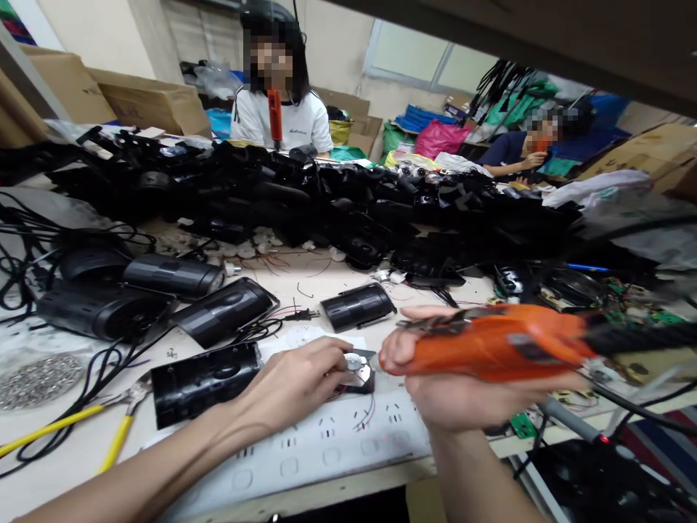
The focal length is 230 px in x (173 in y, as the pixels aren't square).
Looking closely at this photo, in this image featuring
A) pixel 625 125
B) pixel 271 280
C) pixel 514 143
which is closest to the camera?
pixel 271 280

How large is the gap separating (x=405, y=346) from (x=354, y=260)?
1.050 feet

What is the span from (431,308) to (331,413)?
0.236 metres

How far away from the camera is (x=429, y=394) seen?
169 millimetres

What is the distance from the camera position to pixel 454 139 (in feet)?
6.670

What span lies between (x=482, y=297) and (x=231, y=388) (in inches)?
20.34

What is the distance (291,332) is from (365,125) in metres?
2.837

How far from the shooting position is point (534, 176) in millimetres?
1178

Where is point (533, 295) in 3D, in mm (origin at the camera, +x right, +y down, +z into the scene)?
(455, 111, 553)

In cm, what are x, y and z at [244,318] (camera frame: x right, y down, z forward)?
(-14.4, 10.6, 32.6)

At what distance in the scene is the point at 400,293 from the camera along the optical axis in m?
0.478

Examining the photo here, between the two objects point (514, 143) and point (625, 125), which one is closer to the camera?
point (514, 143)

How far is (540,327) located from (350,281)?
0.386 metres

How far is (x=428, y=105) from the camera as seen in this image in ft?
8.034

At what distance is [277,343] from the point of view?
14.00 inches

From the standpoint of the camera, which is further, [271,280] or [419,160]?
[419,160]

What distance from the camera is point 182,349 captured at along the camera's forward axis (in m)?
0.329

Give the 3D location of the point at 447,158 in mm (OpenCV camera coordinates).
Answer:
(532, -734, 1210)

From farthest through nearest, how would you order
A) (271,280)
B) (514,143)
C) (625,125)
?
(625,125)
(514,143)
(271,280)

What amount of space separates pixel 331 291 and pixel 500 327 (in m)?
0.352

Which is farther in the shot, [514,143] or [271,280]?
[514,143]

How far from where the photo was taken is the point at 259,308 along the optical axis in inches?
13.60

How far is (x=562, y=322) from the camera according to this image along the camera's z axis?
0.100 metres
